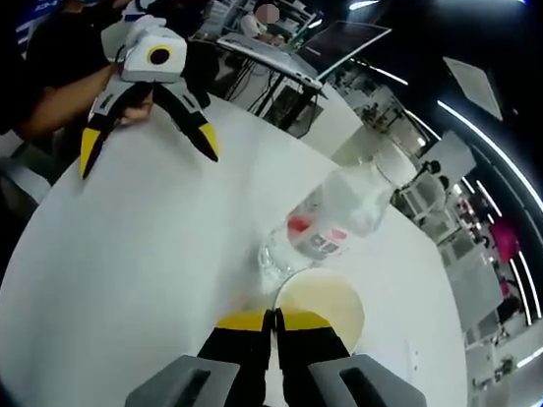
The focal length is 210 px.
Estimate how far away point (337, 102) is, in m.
1.655
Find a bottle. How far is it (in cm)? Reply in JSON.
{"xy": [343, 210], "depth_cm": 14.4}
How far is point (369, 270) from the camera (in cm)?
33.8
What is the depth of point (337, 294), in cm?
13.6
